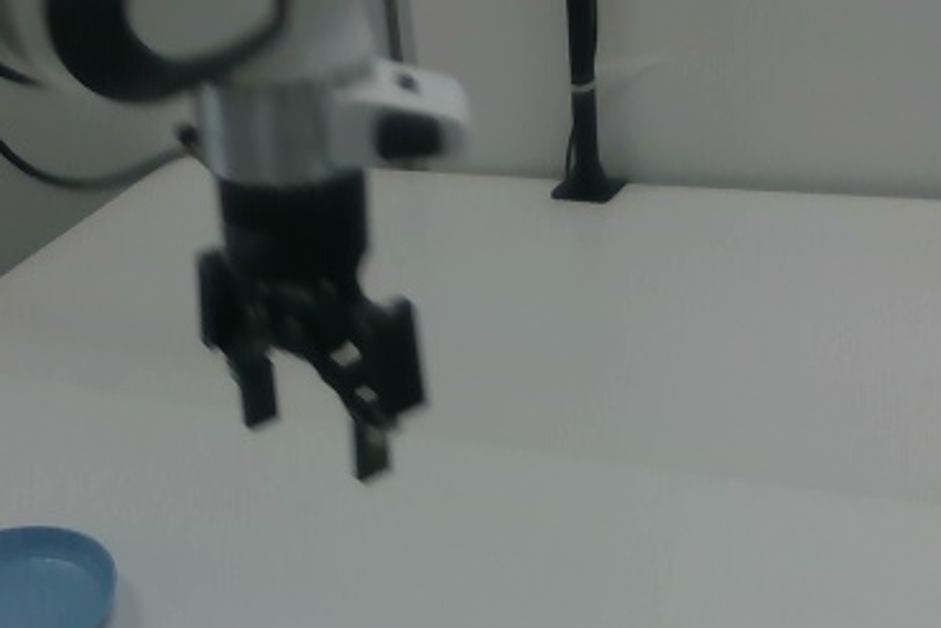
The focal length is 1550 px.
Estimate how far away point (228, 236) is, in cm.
75.6
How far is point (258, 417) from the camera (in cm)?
86.6
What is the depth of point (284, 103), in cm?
69.5
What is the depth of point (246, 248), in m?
0.749
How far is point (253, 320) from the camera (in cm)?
80.1
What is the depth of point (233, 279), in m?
0.825
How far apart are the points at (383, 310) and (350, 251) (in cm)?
3.4
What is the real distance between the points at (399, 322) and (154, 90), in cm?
17.2
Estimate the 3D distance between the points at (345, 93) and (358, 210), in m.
0.067
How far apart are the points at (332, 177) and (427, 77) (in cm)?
6.5
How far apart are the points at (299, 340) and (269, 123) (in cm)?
12.0
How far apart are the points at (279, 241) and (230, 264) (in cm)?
3.6
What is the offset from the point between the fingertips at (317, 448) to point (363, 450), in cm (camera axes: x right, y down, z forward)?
2.5, 0.3, -4.8
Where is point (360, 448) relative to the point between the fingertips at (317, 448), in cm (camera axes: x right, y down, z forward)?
2.4, 0.2, -5.0
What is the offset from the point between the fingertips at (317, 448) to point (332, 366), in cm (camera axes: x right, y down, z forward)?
1.0, -3.8, -6.8
